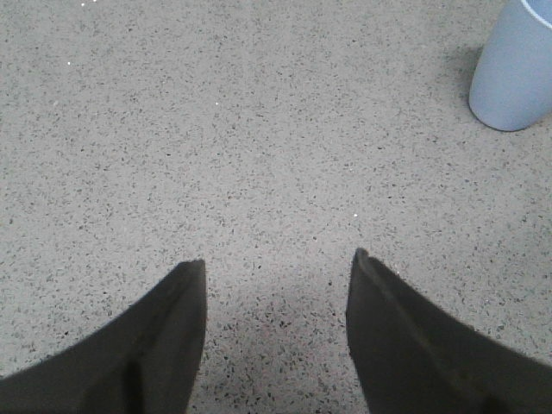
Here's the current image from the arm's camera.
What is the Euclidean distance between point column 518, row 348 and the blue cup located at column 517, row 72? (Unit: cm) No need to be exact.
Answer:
18 cm
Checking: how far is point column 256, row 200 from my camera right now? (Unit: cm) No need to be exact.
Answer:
31 cm
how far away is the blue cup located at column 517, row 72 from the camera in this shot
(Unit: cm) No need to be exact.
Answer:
29 cm
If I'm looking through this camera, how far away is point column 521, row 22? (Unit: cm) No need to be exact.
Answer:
26 cm
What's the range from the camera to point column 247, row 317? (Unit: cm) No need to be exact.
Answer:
27 cm
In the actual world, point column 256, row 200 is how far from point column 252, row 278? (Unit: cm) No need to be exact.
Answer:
6 cm
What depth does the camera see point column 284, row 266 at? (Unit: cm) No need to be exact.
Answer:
28 cm
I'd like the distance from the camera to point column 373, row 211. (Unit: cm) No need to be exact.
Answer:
31 cm
